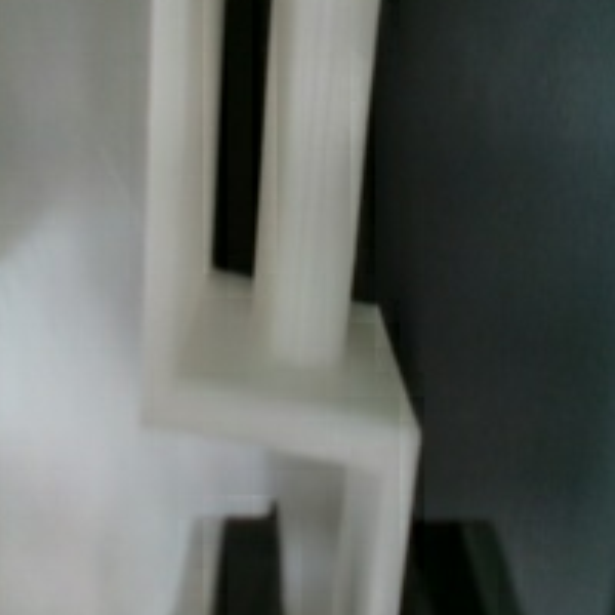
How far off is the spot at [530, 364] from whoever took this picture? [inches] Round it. Approximately 4 in
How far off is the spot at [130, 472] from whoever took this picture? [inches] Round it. Approximately 4 in
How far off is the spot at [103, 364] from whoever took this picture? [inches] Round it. Approximately 3 in
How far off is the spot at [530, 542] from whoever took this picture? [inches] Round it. Approximately 4 in
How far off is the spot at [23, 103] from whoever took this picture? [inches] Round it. Approximately 3 in
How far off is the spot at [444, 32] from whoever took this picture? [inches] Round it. Approximately 3 in
